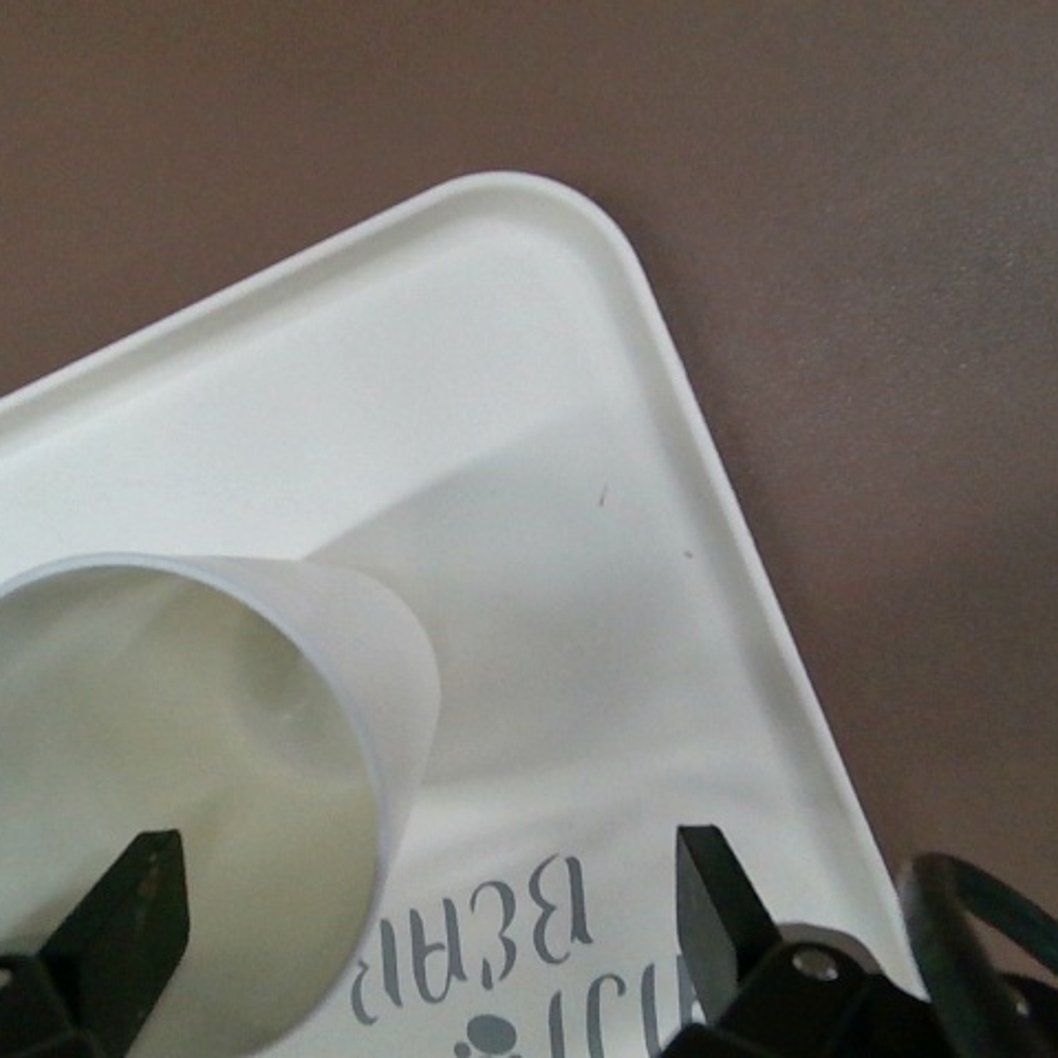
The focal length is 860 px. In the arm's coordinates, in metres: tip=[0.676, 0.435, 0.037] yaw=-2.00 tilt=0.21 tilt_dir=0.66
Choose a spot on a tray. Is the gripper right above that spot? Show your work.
Tray: at (444, 406)
Spot straight below the gripper: (429, 843)
Gap right in the picture: about -0.004 m
Gap up in the picture: about 0.088 m
Picture right, in the arm's axes = (cos(yaw), sin(yaw)) = (cos(-2.00), sin(-2.00)) = (-0.416, -0.909)
Picture up, in the arm's axes = (-sin(yaw), cos(yaw)) = (0.909, -0.416)
Move = gap right * picture right + gap up * picture up = -0.004 * (-0.416, -0.909) + 0.088 * (0.909, -0.416) = (0.082, -0.033) m
New position = tip + move = (0.676, 0.435) + (0.082, -0.033) = (0.758, 0.402) m
Length of the move = sqrt(0.082^2 + (-0.033)^2) = 0.088 m
Lined up (within 0.02 m)? 0.088 >= 0.02, so no
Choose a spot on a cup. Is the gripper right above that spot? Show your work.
Cup: at (243, 704)
Spot straight below the gripper: (429, 843)
Gap right in the picture: about -0.051 m
Gap up in the picture: about 0.020 m
Picture right, in the arm's axes = (cos(yaw), sin(yaw)) = (cos(-2.00), sin(-2.00)) = (-0.416, -0.909)
Picture up, in the arm's axes = (-sin(yaw), cos(yaw)) = (0.909, -0.416)
Move = gap right * picture right + gap up * picture up = -0.051 * (-0.416, -0.909) + 0.020 * (0.909, -0.416) = (0.039, 0.038) m
New position = tip + move = (0.676, 0.435) + (0.039, 0.038) = (0.715, 0.473) m
Length of the move = sqrt(0.039^2 + 0.038^2) = 0.054 m
Lined up (within 0.02 m)? 0.054 >= 0.02, so no
